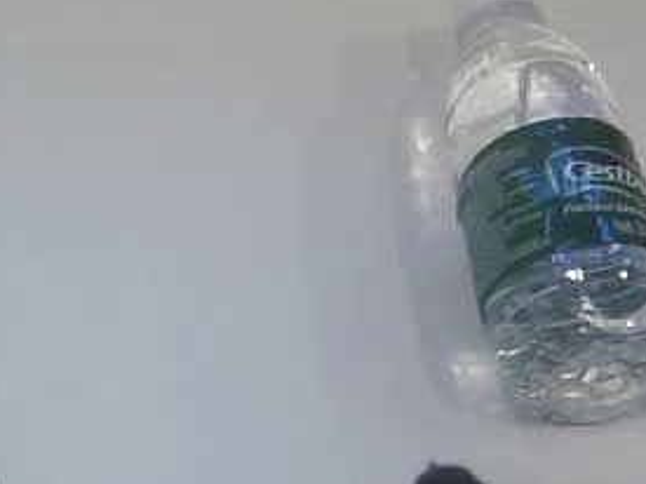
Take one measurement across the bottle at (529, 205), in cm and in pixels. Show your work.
Actual span ≈ 5.6 cm
Edge pixels: (464, 227), (638, 169)
Apparent span = √((638 - 464)² + (227 - 169)²) = 183 px
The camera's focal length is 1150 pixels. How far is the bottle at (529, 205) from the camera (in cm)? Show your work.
Depth = focal length · actual span / apparent span = 1150 · 5.6 / 183 = 35.2 cm
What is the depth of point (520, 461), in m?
0.366
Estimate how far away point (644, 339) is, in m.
0.333
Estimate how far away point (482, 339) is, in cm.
39.5
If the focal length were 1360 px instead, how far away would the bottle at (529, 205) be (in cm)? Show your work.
Depth = focal length · actual span / apparent span = 1360 · 5.6 / 183 = 41.6 cm
